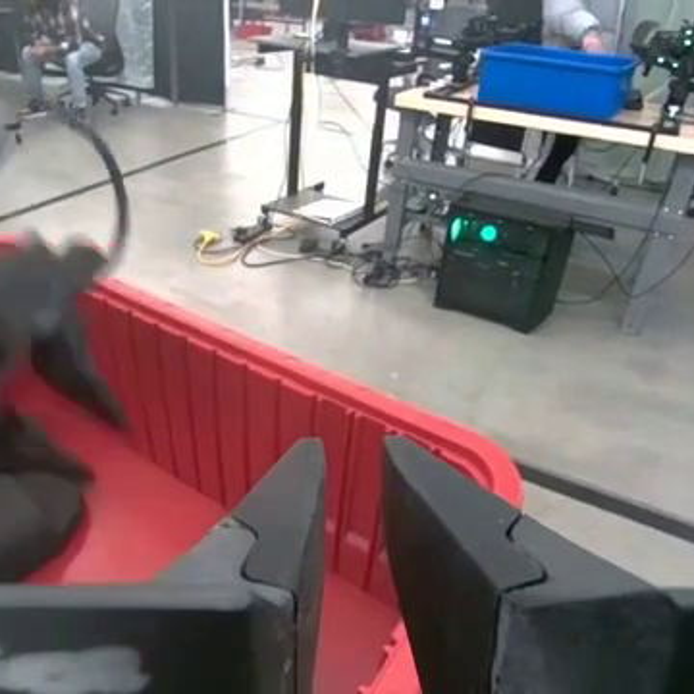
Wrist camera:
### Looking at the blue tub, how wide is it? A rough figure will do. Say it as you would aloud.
one foot

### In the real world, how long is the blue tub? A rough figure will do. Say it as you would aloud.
two feet

